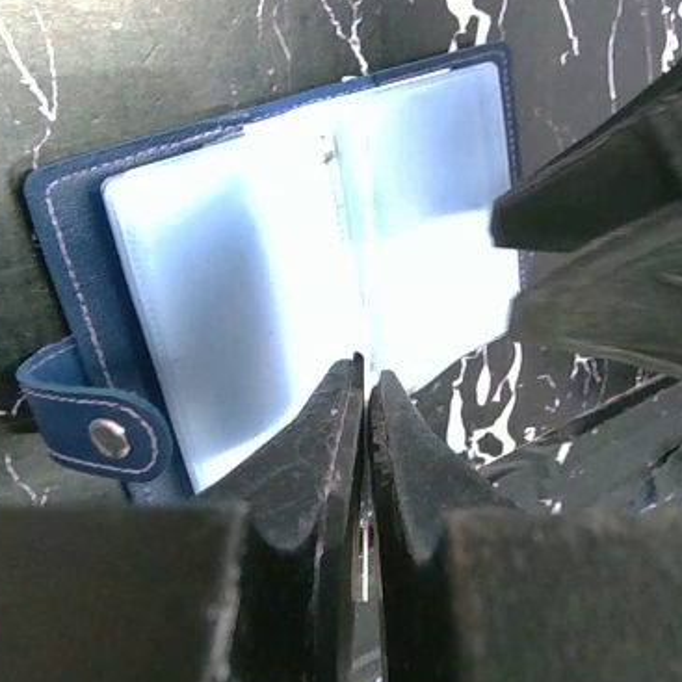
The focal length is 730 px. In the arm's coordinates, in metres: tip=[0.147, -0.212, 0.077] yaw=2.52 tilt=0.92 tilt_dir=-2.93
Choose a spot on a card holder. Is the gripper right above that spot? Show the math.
Card holder: at (236, 251)
Going straight down, the gripper lands at: (234, 326)
Offset right in the image ≈ 0.002 m
Offset up in the image ≈ 0.019 m
Image right, in the arm's axes = (cos(yaw), sin(yaw)) = (cos(2.52), sin(2.52)) = (-0.813, 0.582)
Image up, in the arm's axes = (-sin(yaw), cos(yaw)) = (-0.582, -0.813)
Move = offset right · image right + offset up · image up = 0.002 · (-0.813, 0.582) + 0.019 · (-0.582, -0.813) = (-0.013, -0.014) m
Goal = tip + move = (0.147, -0.212) + (-0.013, -0.014) = (0.134, -0.226) m
Length of the move = √((-0.013)² + (-0.014)²) = 0.019 m
Lined up (within 0.02 m)? 0.019 < 0.02, so yes
